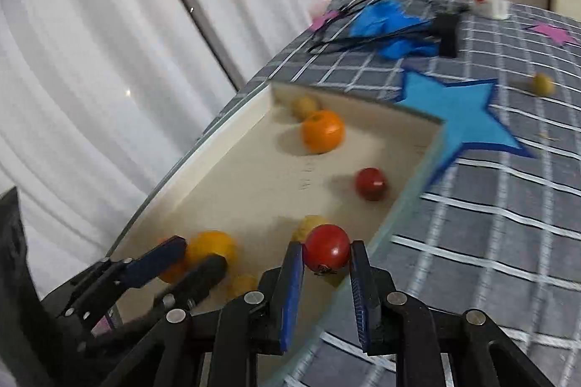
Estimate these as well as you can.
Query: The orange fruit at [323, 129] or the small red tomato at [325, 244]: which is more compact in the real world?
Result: small red tomato
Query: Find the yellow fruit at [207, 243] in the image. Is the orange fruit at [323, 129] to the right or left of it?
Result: right
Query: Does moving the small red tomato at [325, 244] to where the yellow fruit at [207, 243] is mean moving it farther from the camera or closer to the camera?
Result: farther
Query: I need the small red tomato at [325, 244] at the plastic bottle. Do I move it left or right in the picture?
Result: right
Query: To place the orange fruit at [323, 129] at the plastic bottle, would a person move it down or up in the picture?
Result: up
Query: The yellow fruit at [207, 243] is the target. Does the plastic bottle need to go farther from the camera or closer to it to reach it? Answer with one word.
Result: closer
